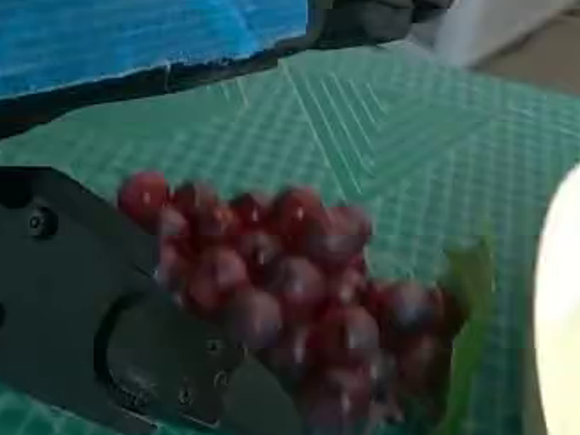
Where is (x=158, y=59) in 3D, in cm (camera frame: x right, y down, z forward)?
(-1.2, -1.5, 6.4)

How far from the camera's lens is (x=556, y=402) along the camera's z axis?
176 millimetres

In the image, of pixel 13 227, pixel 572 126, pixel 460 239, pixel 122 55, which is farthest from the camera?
pixel 572 126

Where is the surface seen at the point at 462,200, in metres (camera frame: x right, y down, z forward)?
(0.080, -0.008, 0.318)

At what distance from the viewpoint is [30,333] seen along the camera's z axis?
86 mm

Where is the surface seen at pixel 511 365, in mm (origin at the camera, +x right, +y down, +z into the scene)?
(81, 54, 253)

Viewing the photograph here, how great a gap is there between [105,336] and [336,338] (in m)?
0.113

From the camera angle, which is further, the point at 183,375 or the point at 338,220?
the point at 338,220

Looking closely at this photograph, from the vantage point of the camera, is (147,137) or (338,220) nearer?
(338,220)

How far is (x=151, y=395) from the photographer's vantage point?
99mm

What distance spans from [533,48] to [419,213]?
6.527ft

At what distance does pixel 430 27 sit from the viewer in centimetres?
184.7

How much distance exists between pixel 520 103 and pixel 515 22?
1770 millimetres

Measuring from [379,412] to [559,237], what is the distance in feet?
0.271

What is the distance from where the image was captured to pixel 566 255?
23.6cm

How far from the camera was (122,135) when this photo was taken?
0.322m

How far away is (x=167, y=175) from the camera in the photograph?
11.99 inches

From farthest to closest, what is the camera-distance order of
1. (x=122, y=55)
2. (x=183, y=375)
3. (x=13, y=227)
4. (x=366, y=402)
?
(x=366, y=402) → (x=183, y=375) → (x=13, y=227) → (x=122, y=55)

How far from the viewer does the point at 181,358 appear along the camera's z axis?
0.104 m

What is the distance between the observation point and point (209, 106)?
347 mm

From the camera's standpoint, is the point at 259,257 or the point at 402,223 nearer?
the point at 259,257

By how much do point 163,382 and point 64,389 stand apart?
0.61 inches

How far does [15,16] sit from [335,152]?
28.0cm
